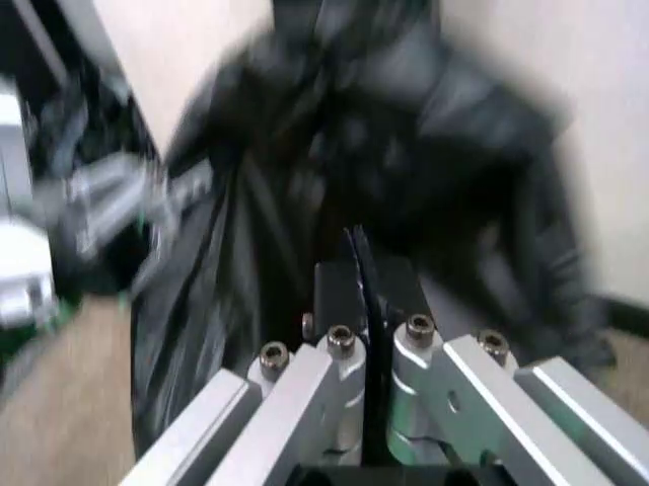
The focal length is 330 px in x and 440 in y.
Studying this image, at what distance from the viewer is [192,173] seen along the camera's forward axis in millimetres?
230

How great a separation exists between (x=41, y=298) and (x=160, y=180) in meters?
0.082

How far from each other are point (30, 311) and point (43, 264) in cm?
1.9

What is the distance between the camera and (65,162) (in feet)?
3.047

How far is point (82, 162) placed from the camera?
0.923 m

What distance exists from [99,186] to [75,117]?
38.37 inches

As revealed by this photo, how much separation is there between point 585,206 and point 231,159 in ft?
1.459

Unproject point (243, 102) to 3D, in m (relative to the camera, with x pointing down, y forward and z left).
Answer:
(-0.073, 0.226, 0.052)

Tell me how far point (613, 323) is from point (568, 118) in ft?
0.890

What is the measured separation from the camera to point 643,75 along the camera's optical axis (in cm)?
32.7

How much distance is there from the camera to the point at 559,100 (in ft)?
1.216

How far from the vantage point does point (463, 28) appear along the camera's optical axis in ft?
1.244

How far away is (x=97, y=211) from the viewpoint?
20.9 centimetres

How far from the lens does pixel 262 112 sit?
0.227 meters

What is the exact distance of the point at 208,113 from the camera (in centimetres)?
22.4

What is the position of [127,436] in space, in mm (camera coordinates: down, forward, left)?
(245, 554, 326)

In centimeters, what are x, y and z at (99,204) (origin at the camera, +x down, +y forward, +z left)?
(-2.0, 21.2, 14.2)
